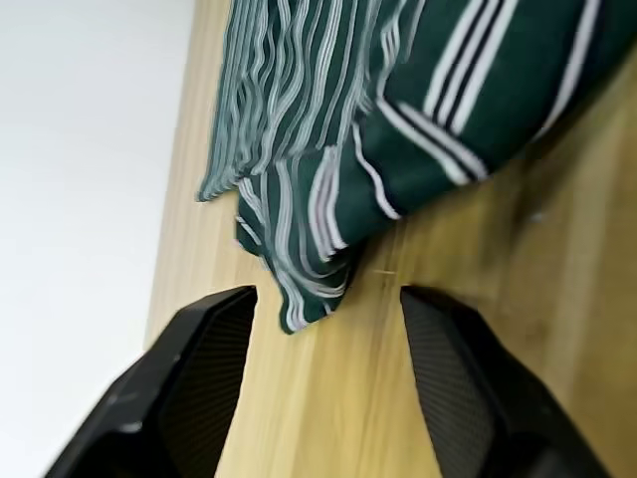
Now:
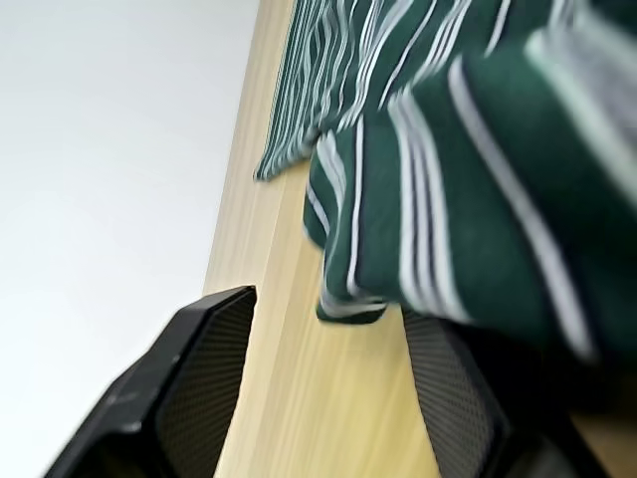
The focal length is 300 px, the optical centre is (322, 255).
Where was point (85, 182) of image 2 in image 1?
[45, 204]
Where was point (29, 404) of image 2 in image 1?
out of view
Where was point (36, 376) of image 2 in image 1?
[4, 397]
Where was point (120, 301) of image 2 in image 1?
[86, 317]
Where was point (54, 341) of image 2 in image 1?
[20, 361]
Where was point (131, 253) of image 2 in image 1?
[95, 269]
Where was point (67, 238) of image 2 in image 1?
[29, 259]
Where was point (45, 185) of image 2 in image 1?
[5, 209]
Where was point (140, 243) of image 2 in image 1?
[103, 259]
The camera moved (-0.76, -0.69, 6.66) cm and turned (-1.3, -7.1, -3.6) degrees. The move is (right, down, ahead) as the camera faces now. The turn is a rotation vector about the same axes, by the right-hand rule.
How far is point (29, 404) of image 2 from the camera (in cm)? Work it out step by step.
Same point in image 1: out of view, so can't triangulate
Depth by eye ≈ 51.5 cm
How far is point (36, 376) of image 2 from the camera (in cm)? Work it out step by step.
Same point in image 1: (4, 397)
Lens distortion: too large to triangulate
Depth by eye ≈ 51.6 cm
